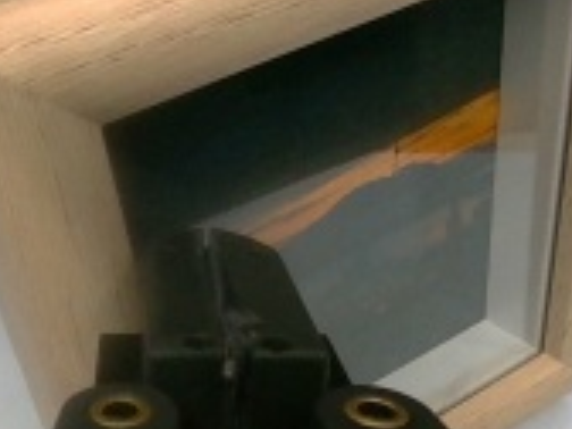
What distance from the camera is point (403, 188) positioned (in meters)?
0.148

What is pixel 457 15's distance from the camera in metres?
0.138

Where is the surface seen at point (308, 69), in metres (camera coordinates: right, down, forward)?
(0.003, -0.023, 0.124)

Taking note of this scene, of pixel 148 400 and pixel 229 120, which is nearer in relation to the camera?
pixel 148 400

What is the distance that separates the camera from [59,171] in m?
0.088

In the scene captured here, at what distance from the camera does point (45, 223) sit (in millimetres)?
91

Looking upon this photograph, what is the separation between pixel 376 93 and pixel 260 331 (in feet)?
0.221

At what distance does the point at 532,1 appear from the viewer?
14.1 cm

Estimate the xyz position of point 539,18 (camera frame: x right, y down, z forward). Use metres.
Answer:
(0.043, -0.034, 0.142)

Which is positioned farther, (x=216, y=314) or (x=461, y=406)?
(x=461, y=406)

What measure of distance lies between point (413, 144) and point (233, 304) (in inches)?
2.82

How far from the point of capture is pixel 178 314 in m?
0.080

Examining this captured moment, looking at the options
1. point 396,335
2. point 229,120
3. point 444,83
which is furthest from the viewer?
point 396,335

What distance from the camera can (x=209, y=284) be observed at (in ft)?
0.289

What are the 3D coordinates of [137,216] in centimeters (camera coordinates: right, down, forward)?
(-2.4, 0.0, 11.8)

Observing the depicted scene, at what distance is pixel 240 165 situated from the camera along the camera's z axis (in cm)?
12.8

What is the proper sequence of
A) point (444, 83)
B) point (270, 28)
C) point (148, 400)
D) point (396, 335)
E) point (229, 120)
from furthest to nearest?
point (396, 335)
point (444, 83)
point (229, 120)
point (270, 28)
point (148, 400)

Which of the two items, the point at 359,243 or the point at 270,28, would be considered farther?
the point at 359,243

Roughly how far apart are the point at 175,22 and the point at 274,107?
0.127 ft

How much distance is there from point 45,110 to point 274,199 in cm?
5.6

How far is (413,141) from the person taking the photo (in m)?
0.145

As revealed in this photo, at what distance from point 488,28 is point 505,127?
2.2cm
